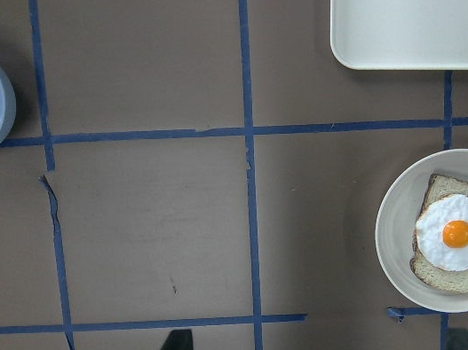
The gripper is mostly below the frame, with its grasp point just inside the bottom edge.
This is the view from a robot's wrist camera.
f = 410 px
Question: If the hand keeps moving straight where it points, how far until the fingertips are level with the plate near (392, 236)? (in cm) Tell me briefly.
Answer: Approximately 34.5 cm.

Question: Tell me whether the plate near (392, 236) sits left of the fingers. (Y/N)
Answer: N

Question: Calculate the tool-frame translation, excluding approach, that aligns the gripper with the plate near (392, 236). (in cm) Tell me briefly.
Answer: Go 12.2 cm right and 3.4 cm down.

